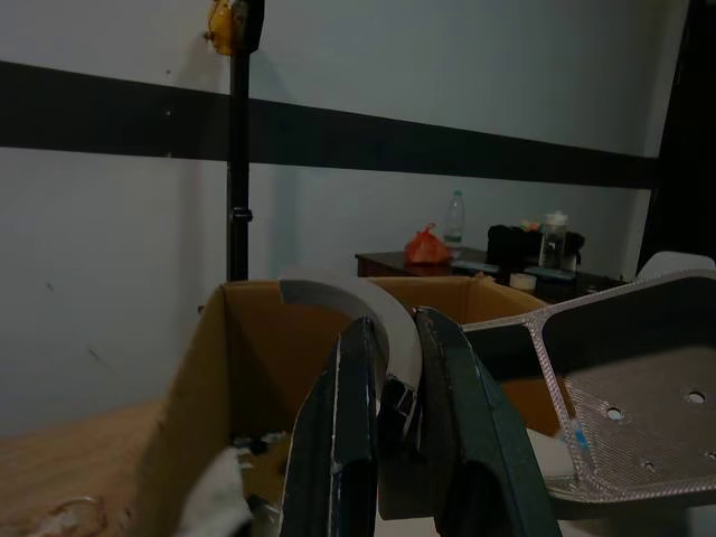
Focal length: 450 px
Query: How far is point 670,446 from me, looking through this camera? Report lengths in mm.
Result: Depth: 119 millimeters.
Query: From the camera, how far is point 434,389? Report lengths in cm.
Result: Maybe 8.0 centimeters.
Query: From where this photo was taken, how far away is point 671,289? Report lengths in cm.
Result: That's 14.3 centimeters.
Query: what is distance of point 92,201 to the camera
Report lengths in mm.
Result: The camera is 860 millimeters from point 92,201.
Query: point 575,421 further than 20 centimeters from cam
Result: no
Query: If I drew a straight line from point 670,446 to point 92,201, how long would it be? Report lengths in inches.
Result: Close to 37.8 inches.
